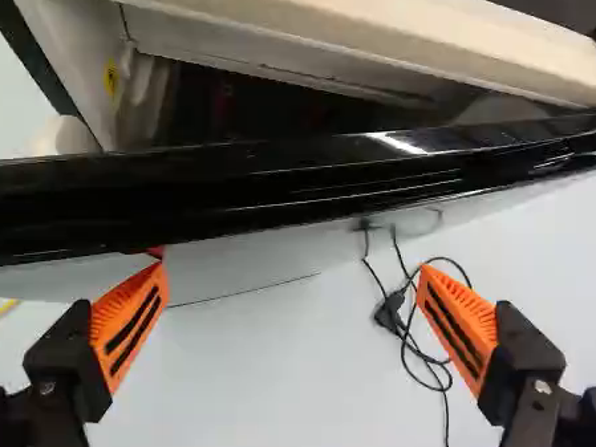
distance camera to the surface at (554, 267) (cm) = 124.3
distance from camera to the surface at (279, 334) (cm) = 90.0
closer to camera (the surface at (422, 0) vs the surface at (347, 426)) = surface at (422, 0)
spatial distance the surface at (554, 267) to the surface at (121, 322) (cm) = 153.9
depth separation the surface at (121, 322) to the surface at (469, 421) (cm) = 85.9
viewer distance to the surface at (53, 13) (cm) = 18.8
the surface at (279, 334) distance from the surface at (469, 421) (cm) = 63.9
